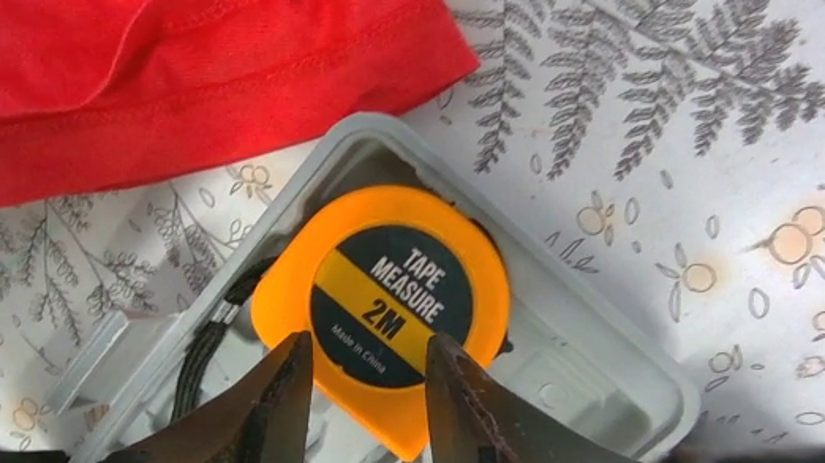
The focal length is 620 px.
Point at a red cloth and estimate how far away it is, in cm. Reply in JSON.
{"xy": [68, 37], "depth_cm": 16.2}
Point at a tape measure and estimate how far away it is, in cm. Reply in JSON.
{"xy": [388, 271], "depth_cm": 15.4}
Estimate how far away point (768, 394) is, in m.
0.176
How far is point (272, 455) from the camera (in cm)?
8.9
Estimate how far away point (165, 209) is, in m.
0.193
